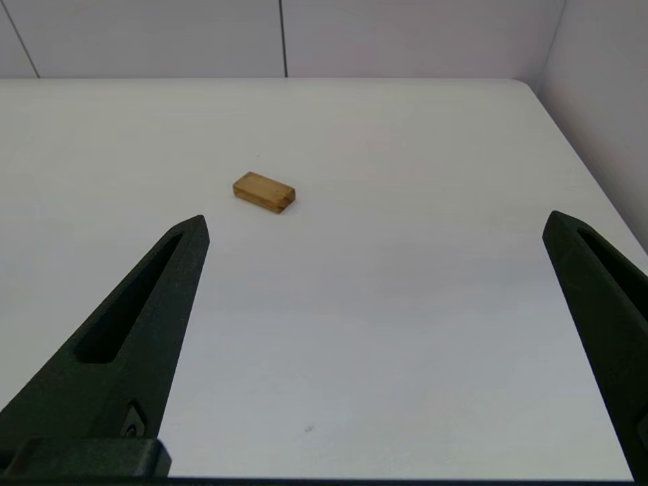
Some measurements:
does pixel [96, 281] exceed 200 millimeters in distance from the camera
yes
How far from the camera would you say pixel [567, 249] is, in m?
approximately 0.111 meters
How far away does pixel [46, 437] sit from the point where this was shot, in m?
approximately 0.061 meters
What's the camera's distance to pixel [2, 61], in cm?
approximately 69.2 centimeters
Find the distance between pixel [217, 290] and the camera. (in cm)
approximately 36.5 centimeters
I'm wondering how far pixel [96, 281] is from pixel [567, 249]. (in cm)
approximately 37.2 centimeters
